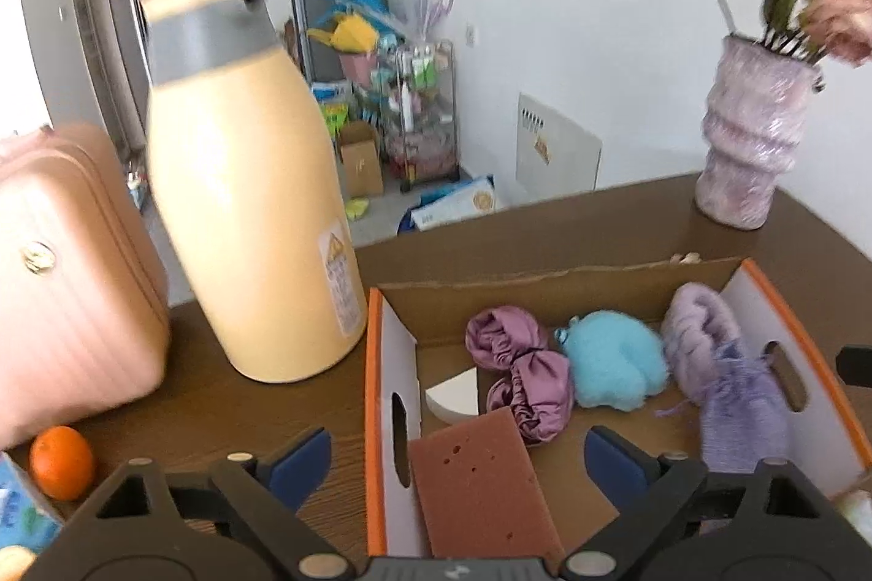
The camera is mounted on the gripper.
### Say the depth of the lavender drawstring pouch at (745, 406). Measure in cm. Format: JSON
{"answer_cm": 26.6}

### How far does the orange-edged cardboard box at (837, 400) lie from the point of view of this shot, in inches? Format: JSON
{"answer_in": 9.8}

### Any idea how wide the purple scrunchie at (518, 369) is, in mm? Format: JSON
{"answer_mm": 58}

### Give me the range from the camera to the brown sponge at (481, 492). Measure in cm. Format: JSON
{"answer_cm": 25.5}

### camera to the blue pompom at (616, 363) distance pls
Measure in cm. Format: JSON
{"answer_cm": 32.5}

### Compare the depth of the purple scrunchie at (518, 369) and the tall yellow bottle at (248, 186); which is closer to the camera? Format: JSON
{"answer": "tall yellow bottle"}

